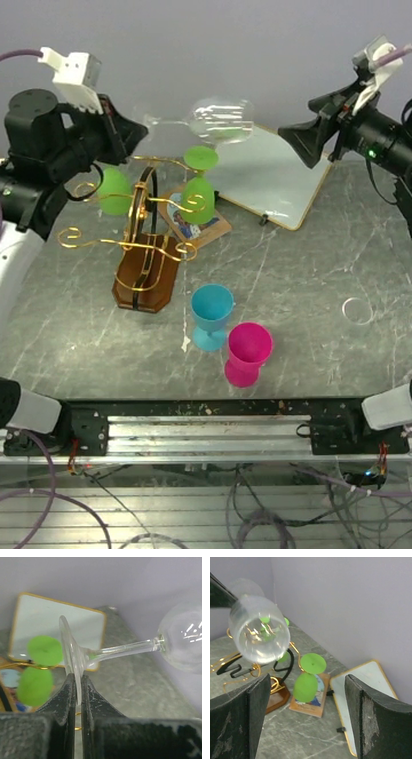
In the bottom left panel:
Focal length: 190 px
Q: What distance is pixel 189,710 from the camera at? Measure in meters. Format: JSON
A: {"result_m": 0.815}
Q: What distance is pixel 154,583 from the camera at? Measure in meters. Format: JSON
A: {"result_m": 0.826}
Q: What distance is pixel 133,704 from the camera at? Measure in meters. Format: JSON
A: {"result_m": 0.707}
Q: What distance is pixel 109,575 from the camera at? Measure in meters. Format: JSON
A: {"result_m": 0.760}
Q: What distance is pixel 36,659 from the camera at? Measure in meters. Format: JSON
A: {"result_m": 0.340}
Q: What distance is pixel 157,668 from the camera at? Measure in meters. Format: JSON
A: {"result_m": 0.869}
